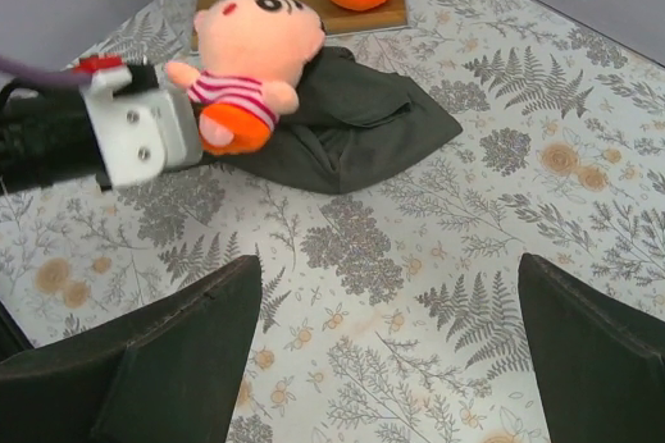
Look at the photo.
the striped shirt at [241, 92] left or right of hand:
Left.
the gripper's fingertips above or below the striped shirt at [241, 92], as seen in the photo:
Below.
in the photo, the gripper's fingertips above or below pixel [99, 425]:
Above.
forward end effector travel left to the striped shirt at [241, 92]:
25.9 cm.
